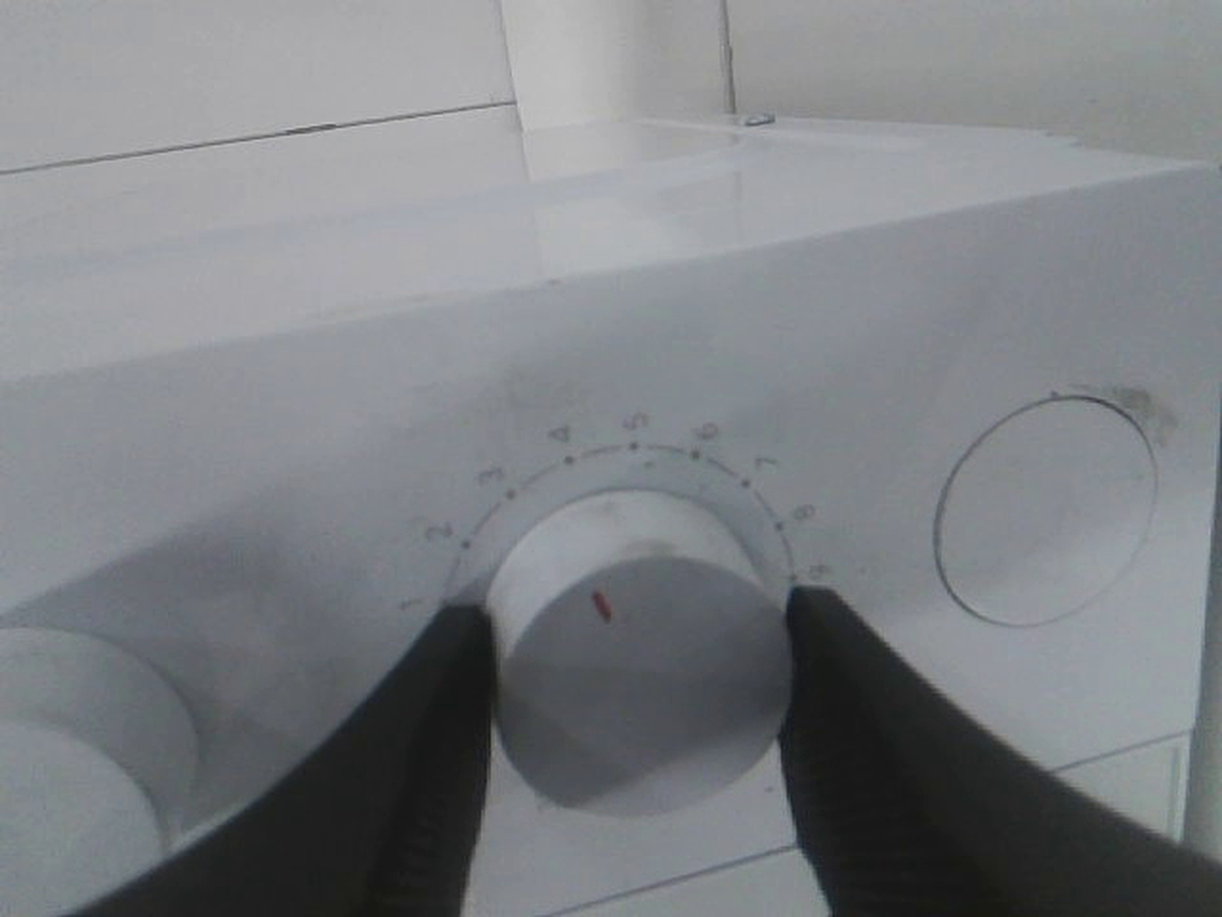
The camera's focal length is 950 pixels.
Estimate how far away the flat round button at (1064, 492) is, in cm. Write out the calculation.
Real span: about 3.6 cm
Edge pixels: (955, 602), (1137, 419)
Span in the image = sqrt((1137 - 955)^2 + (602 - 419)^2) = 258 px
Depth = focal length * real span / span in the image = 950 * 3.6 / 258 = 13.3 cm
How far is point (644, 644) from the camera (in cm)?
11.1
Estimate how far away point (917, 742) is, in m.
0.083
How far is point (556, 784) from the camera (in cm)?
11.4
